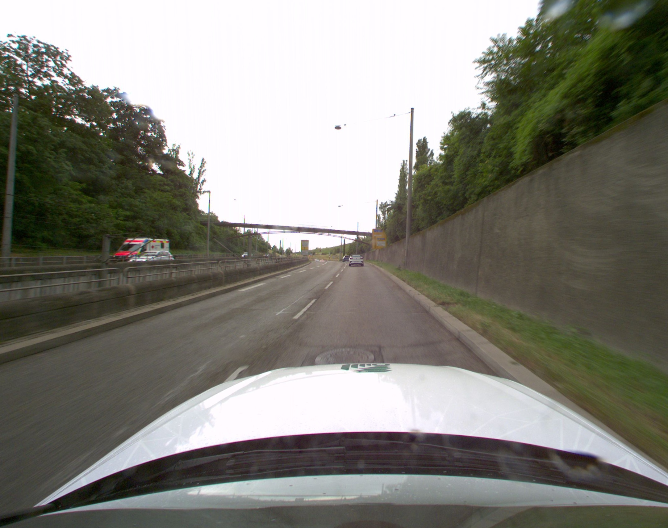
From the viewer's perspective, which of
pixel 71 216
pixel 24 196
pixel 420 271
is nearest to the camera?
pixel 420 271

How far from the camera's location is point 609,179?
12.3 ft

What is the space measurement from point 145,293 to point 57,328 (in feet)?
8.14

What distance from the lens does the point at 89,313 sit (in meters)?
6.78

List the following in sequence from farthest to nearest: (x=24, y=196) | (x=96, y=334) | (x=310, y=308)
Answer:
(x=24, y=196) > (x=310, y=308) > (x=96, y=334)

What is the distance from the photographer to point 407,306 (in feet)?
27.5

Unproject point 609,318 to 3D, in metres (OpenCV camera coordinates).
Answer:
(3.57, 0.70, 3.58)

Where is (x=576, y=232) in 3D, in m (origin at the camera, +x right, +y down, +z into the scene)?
(3.80, -0.49, 4.31)

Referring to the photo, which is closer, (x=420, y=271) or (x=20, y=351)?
(x=20, y=351)

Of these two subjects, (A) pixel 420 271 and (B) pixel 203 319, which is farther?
(A) pixel 420 271

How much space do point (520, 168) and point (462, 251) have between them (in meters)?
3.16

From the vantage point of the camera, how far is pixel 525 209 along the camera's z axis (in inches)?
232

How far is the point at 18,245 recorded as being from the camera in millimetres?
25247

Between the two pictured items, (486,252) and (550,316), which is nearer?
(550,316)

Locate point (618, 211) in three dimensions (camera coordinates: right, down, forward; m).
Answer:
(3.75, -0.68, 3.57)

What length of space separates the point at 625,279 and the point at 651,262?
386mm

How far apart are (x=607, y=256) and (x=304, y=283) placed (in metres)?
12.7

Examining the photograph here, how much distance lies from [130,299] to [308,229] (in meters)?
61.6

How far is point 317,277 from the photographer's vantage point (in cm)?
1877

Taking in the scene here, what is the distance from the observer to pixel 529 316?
523 cm

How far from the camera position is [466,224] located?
31.2 ft

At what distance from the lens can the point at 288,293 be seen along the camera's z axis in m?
11.6

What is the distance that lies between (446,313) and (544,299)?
6.61 ft
